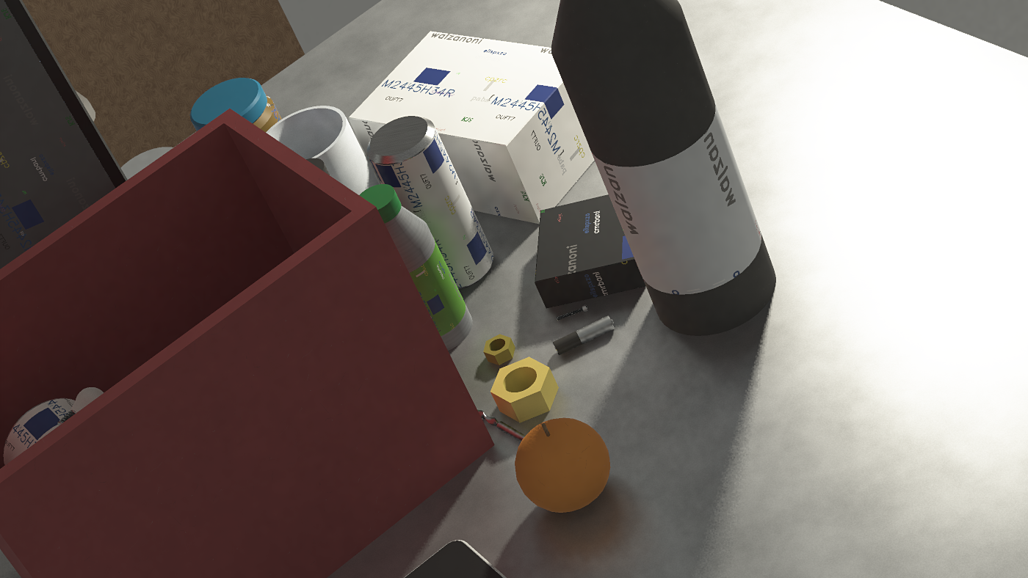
Prompt: How far off is the box at (583, 253) from point (325, 338)?
Response: Roughly 0.27 m

Prompt: Please report the distance between the lens and point (899, 137).
Response: Roughly 1.55 m

Prompt: In this picture, how far from the camera is the nut at (499, 349)?
Response: Roughly 1.53 m

Prompt: Next: point (186, 130) or the box at (583, 253), which is closer to the camera?
Response: The box at (583, 253)

Prompt: What distance separates point (559, 76) from the nut at (499, 349)?
Response: Roughly 0.23 m

Prompt: Looking at this photo, is point (711, 53) farther from the camera than point (325, 338)?
Response: Yep

Prompt: Give me the range from the camera to point (559, 76).
Response: Roughly 1.62 m

Prompt: Would you say point (64, 361) lies more than 3 m from where the camera is?
Response: Nope

